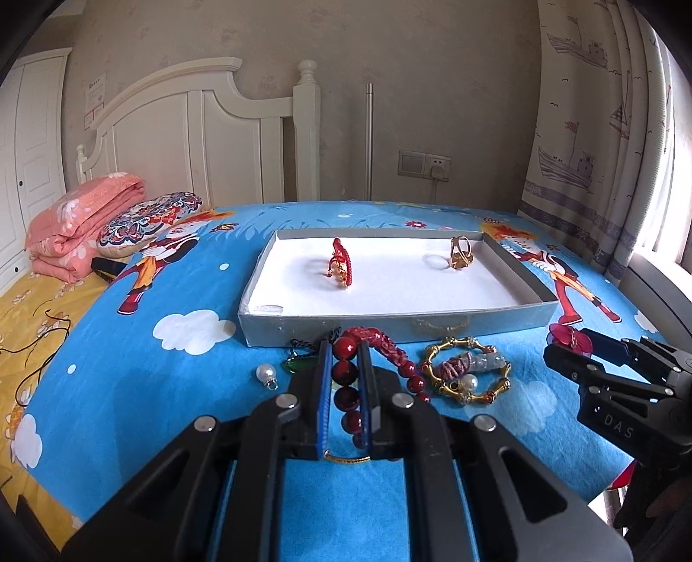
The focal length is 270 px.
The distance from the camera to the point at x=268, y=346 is 200 mm.
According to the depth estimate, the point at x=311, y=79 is 654 mm from the camera.
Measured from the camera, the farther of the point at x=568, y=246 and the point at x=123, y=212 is the point at x=123, y=212.
